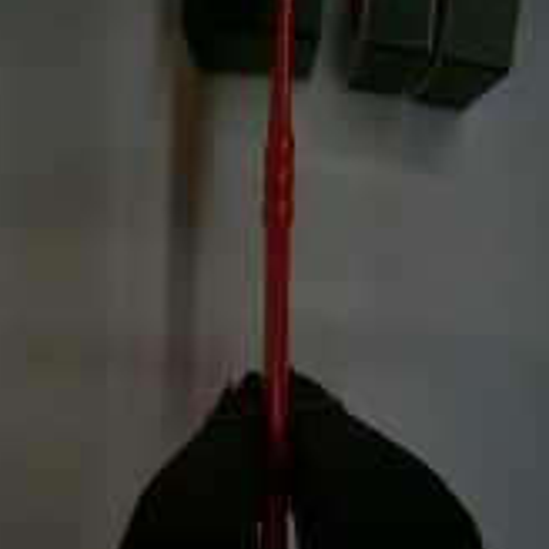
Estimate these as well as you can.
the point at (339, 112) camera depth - 20 cm
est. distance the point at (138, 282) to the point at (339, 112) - 9 cm
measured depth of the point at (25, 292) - 19 cm
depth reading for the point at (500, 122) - 20 cm
